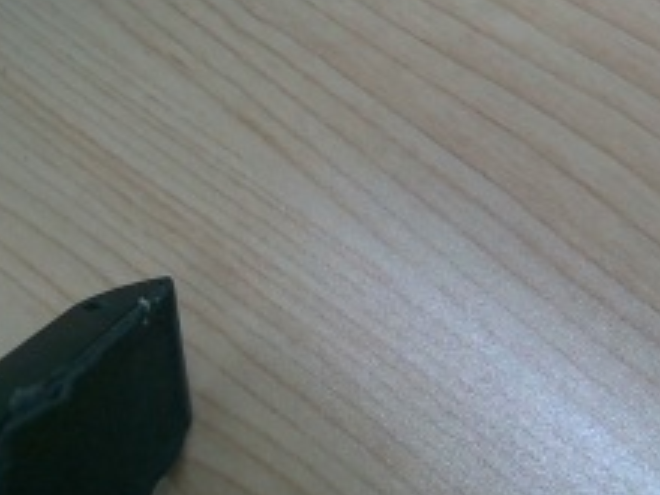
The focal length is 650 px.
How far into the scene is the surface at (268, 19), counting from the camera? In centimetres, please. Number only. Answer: 13.9
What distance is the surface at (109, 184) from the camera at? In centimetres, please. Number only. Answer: 12.5
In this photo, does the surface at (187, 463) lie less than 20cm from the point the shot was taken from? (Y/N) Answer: Y.
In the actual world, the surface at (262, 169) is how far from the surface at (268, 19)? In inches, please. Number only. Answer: 1.5
